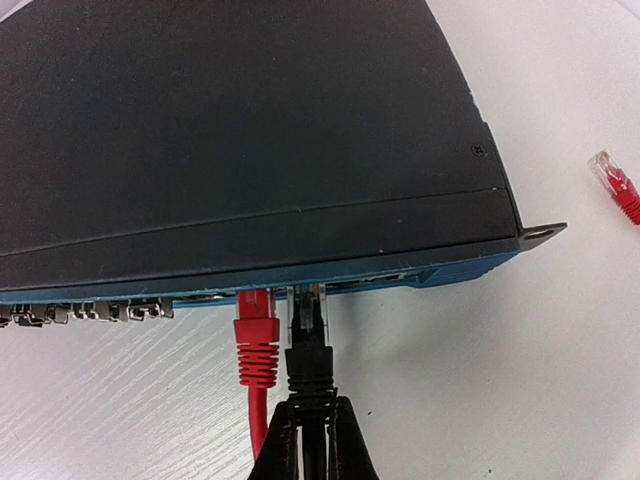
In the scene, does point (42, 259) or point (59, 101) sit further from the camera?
point (59, 101)

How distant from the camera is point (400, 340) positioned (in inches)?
4.97

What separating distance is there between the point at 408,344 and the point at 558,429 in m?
0.082

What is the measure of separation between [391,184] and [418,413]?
0.284 ft

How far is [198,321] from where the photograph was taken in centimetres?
13.6

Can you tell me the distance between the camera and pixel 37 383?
0.435 feet

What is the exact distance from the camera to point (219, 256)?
0.098 meters

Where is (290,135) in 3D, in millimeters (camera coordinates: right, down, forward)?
(-7, -34, 108)

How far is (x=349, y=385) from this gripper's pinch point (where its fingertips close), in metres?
0.033

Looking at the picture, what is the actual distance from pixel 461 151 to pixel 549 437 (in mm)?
124

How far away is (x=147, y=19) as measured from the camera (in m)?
0.145

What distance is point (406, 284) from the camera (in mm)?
129

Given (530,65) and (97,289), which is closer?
(97,289)

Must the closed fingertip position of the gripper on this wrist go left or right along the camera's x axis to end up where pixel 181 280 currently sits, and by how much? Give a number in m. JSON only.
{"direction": "left", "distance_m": 0.038}

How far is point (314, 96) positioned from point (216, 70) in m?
0.044

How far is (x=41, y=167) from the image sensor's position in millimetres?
120

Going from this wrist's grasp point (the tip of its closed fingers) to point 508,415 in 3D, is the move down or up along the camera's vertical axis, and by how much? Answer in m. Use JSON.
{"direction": "down", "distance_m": 0.019}

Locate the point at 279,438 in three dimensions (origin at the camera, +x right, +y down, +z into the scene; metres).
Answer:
(-0.008, 0.047, 0.072)

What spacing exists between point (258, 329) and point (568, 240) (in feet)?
0.464

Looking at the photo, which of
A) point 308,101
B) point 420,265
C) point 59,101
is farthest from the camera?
point 59,101

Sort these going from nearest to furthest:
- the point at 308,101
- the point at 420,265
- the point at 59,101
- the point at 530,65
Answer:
the point at 420,265
the point at 308,101
the point at 59,101
the point at 530,65

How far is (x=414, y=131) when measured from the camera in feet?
0.342

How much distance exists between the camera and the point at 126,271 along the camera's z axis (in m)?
0.099

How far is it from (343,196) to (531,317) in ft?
0.319

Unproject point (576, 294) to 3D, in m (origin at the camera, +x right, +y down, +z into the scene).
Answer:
(0.119, 0.024, 0.122)

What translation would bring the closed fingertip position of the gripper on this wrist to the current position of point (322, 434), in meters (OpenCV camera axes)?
(0.003, 0.001, -0.010)

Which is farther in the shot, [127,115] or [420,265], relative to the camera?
[127,115]
